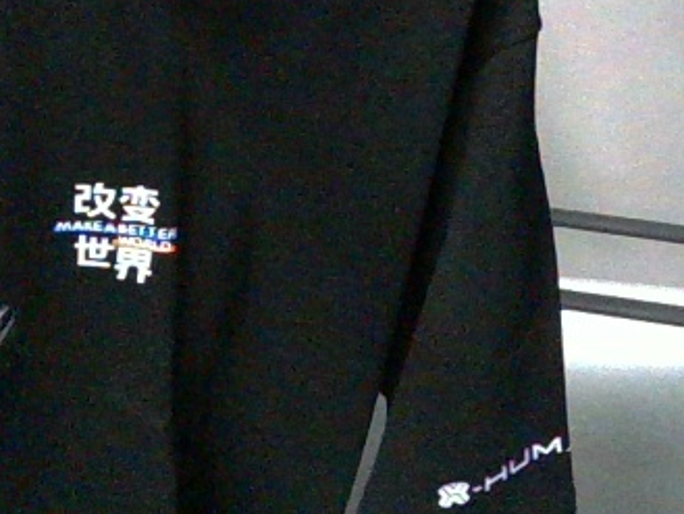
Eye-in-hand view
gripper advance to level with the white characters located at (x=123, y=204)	17.7 centimeters
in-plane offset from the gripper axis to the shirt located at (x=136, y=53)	left 5.7 centimeters; down 3.2 centimeters
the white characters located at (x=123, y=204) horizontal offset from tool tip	left 6.6 centimeters
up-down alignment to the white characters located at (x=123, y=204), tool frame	down 8.8 centimeters
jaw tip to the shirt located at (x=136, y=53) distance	19.4 centimeters
